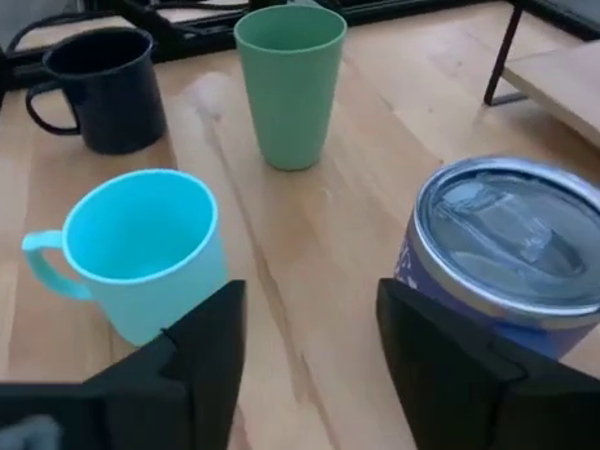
Input: Given the surface at (x=524, y=298) and the cyan mug seen at (x=142, y=248), return the one farther from the camera. Tell me briefly.
Output: The more distant is the cyan mug seen at (x=142, y=248).
Input: From where this photo was taken, how far away is the surface at (x=79, y=47) (inches)? Tell me briefly.
Output: That's 15.2 inches.
Input: How far apart are the cyan mug seen at (x=142, y=248) and the surface at (x=79, y=47) in real space, point to point (inches)? Tell me briefly.
Output: About 9.5 inches, straight-line.
Input: In this picture, how far from the camera is the green cup seen at (x=290, y=79) (inches)? Tell me briefly.
Output: Somewhere near 12.0 inches.
Input: What's farther from the viewpoint: the surface at (x=120, y=10) or the surface at (x=177, y=392)? Tell me briefly.
Output: The surface at (x=120, y=10), it's more distant.
Input: which one is more distant the surface at (x=517, y=316) or the surface at (x=160, y=58)
Tell me briefly.
Output: That would be the surface at (x=160, y=58).
Input: What's the depth of the surface at (x=444, y=338) in this frame (inches)? Tell me briefly.
Output: Looks like 2.9 inches.
Input: Let me check the distance from the surface at (x=120, y=10) to the green cup seen at (x=290, y=79). Report lengths in inches. Tell me briefly.
Output: It's about 12.0 inches.
